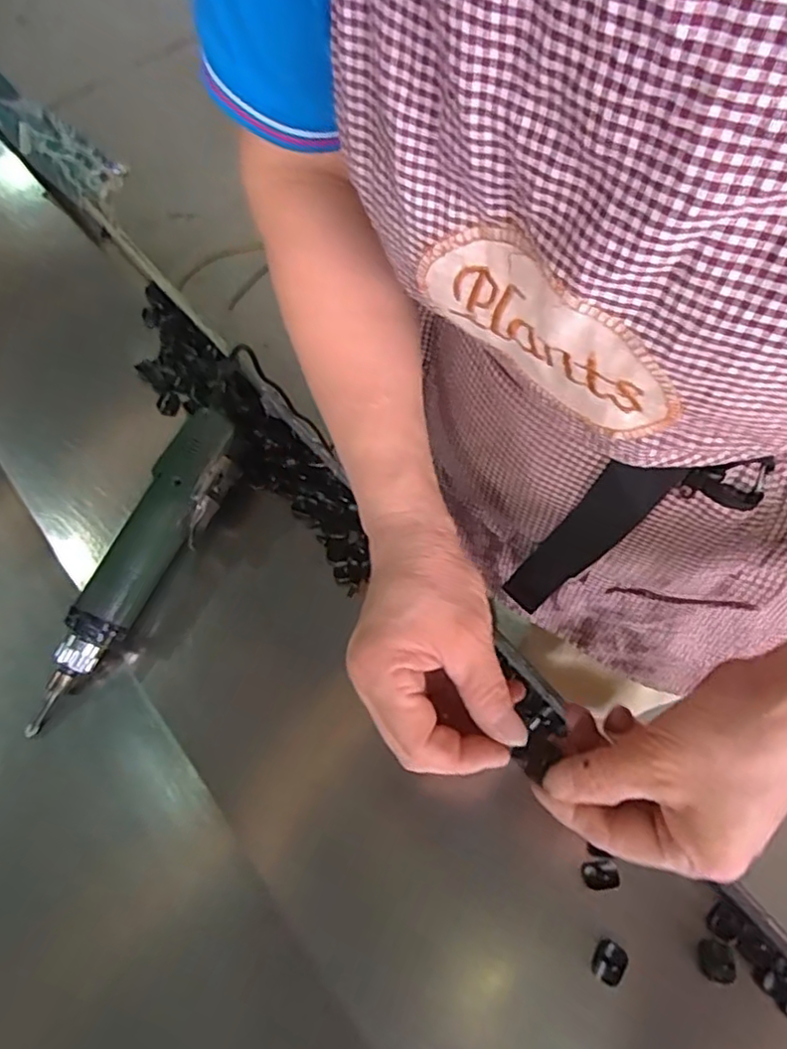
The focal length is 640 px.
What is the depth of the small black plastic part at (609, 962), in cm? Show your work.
Edges: (617, 944), (599, 980)
Real size across the line of sight ≈ 2.2 cm
Size in pixels = sqrt((617 - 599)^2 + (980 - 944)^2) = 40 px
Distance from the camera = focal length * real size / size in pixels = 640 * 2.2 / 40 = 35.2 cm
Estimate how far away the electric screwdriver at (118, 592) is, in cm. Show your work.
Edges: (230, 423), (25, 732)
Real size across the line of sight ≈ 26.0 cm
Size in pixels = sqrt((230 - 25)^2 + (732 - 423)^2) = 371 px
Distance from the camera = focal length * real size / size in pixels = 640 * 26.0 / 371 = 44.9 cm
